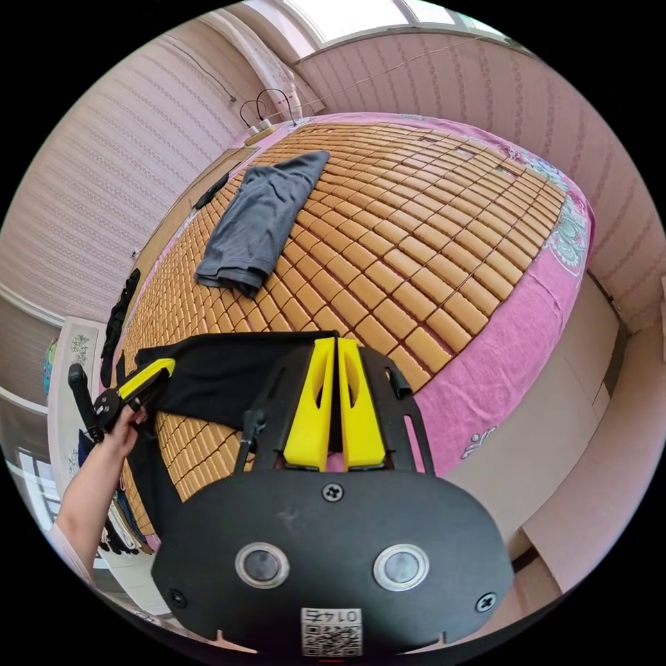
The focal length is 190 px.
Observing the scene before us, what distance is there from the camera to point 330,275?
223mm

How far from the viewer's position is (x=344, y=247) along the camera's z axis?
8.91 inches

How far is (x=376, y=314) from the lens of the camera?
189 mm

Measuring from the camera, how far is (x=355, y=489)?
0.145 feet

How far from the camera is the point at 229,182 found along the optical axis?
1.705 ft

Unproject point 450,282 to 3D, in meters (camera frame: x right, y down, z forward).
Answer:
(0.115, -0.056, 0.168)

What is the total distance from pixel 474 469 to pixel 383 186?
385 millimetres

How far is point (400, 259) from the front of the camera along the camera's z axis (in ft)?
0.639

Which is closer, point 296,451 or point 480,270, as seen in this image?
point 296,451

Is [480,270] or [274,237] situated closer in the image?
[480,270]

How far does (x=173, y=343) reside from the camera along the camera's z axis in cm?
35.1

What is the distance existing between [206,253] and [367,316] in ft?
1.277

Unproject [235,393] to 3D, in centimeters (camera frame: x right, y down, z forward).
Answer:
(-13.2, 7.2, 23.4)

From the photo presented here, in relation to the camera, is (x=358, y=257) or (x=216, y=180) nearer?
(x=358, y=257)

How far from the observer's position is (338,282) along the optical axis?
0.216 meters

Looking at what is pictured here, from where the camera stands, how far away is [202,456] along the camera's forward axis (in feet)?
0.781

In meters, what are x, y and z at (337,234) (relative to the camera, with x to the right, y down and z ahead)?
(0.004, -0.139, 0.237)

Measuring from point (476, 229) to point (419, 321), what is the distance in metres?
0.139

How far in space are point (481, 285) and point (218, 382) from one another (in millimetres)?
347

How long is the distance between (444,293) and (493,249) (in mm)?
87

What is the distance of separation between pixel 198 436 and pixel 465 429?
36.8cm

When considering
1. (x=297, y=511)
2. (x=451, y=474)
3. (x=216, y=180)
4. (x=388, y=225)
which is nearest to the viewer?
(x=297, y=511)

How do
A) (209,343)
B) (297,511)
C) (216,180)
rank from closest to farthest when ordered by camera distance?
1. (297,511)
2. (209,343)
3. (216,180)
